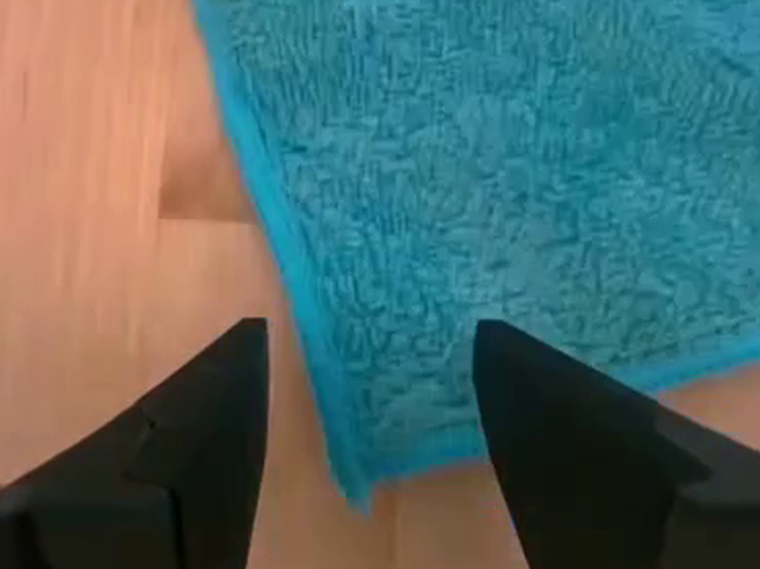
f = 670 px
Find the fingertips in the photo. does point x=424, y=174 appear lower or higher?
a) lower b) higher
b

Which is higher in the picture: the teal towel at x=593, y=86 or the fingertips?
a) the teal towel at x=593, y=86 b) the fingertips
a

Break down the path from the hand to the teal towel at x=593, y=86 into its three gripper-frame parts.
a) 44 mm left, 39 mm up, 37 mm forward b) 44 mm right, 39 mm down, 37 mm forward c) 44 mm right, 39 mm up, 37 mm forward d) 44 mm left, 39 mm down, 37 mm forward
c

